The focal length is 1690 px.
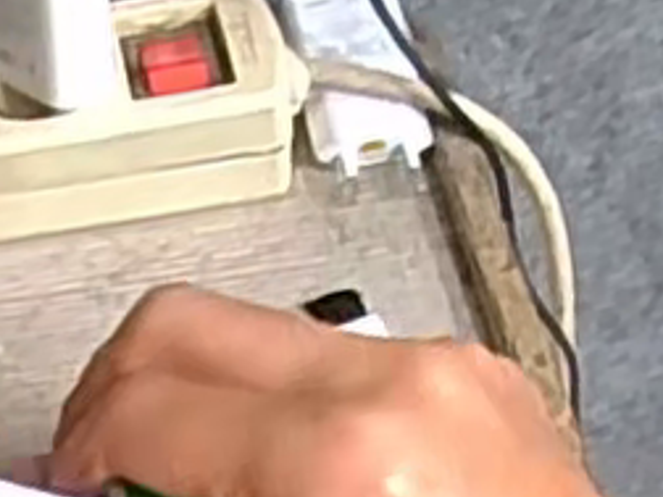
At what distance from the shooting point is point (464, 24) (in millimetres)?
554

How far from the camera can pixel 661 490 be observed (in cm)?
77.9

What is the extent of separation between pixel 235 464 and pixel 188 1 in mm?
229

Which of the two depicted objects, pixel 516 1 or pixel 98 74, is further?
pixel 516 1

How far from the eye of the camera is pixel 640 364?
27.92 inches

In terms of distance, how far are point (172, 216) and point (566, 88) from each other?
16.7 cm

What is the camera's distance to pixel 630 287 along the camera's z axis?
0.673 metres

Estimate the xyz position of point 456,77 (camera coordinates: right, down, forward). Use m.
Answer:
(0.042, -0.057, 0.568)

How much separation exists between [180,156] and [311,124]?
0.045 metres

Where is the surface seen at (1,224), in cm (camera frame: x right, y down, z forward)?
(-9.3, -0.7, 47.5)

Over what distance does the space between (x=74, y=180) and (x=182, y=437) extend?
0.585 feet

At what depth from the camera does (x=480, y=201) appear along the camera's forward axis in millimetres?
480

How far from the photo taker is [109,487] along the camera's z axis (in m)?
0.311

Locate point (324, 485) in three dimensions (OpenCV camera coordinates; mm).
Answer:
(-1, 40, 287)

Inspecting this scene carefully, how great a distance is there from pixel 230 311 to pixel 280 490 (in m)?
0.045

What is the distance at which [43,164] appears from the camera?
0.460m

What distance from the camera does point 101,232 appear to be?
48.5 centimetres

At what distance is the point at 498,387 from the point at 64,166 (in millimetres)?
185

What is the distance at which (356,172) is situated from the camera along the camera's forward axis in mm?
492
